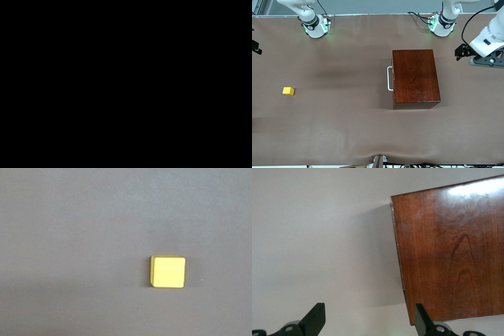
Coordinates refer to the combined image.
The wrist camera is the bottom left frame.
how wide the block @ (168, 273) is?
A) 103 millimeters
B) 56 millimeters

B) 56 millimeters

how far away is the block @ (168, 273) from the camera in this shot
A) 581 millimeters
B) 1086 millimeters

A) 581 millimeters

